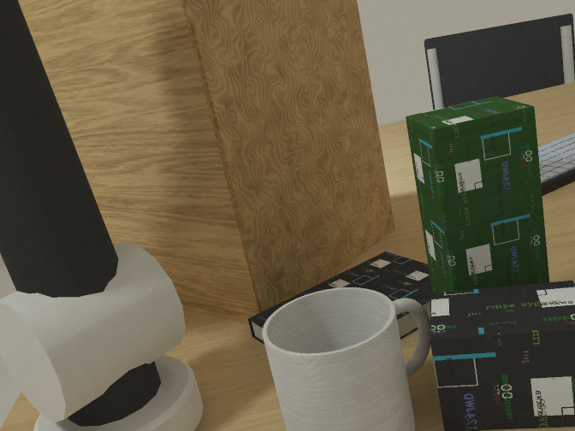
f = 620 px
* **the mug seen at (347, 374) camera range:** 384 millimetres
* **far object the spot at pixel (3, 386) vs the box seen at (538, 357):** The spot at pixel (3, 386)
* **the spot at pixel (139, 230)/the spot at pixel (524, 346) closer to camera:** The spot at pixel (524, 346)
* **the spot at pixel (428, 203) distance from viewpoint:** 480 millimetres
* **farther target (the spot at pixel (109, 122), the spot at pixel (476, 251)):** The spot at pixel (109, 122)
